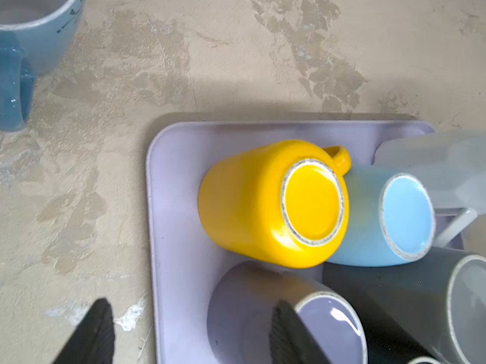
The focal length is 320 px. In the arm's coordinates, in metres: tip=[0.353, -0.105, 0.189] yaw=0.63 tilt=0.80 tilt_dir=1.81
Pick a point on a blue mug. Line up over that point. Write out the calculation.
Blue mug: pixel (392, 214)
Where the gripper would land: (116, 264)
Gap right in the picture ≈ 0.174 m
Gap up in the picture ≈ 0.033 m
Picture right, in the arm's axes = (cos(yaw), sin(yaw)) = (cos(0.63), sin(0.63)) = (0.808, 0.589)
Picture up, in the arm's axes = (-sin(yaw), cos(yaw)) = (-0.589, 0.808)
Move = gap right × picture right + gap up × picture up = 0.174 × (0.808, 0.589) + 0.033 × (-0.589, 0.808) = (0.121, 0.129) m
New position = tip + move = (0.353, -0.105) + (0.121, 0.129) = (0.474, 0.024) m
Distance to move = √(0.121² + 0.129²) = 0.177 m
Lined up to begin with (within 0.02 m)? 0.177 ≥ 0.02, so no
